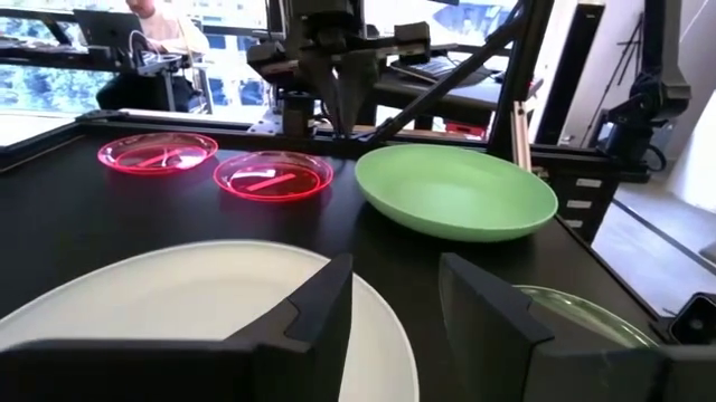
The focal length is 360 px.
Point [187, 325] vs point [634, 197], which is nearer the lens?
Point [187, 325]
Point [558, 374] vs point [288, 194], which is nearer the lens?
Point [558, 374]
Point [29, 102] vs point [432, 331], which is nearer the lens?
Point [432, 331]
